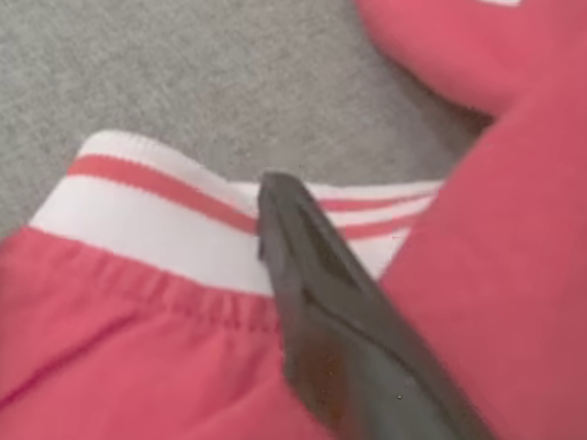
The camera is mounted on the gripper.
<question>Point x=122, y=296 is less than 20 cm from camera, true? Reply YES or NO.</question>
<answer>YES.</answer>
<question>What is the depth value of point x=76, y=373?</question>
<answer>8.6 cm.</answer>
<question>Point x=464, y=386 — depth?</question>
<answer>8.9 cm.</answer>
<question>17 cm: is point x=0, y=437 farther than that from the camera? Reply YES or NO.</question>
<answer>NO.</answer>
<question>Please report the distance between the lens and point x=269, y=144.</question>
<answer>13.3 cm.</answer>
